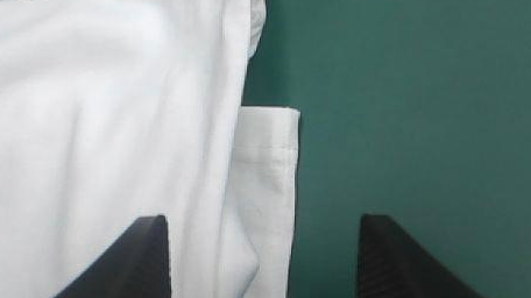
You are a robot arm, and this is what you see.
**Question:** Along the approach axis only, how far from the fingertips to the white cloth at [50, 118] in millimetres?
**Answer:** approx. 146 mm

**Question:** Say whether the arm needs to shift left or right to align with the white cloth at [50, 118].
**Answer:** left

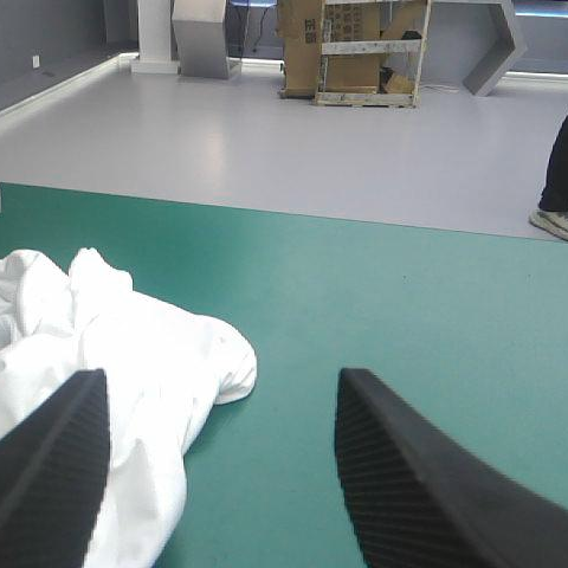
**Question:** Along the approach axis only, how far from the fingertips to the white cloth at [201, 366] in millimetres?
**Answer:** approx. 308 mm

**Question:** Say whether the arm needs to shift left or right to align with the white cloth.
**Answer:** left

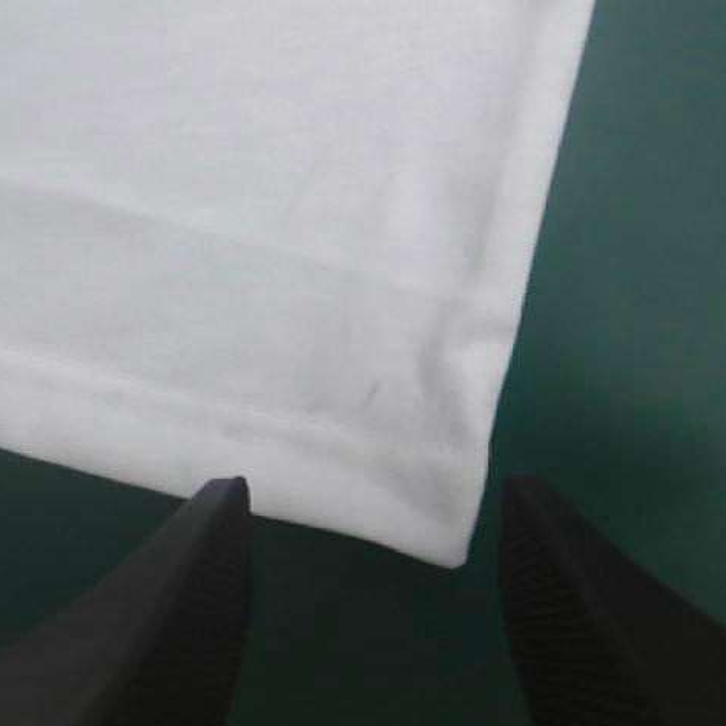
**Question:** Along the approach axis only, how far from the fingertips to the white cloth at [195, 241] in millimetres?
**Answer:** approx. 50 mm

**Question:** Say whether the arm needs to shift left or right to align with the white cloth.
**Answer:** left

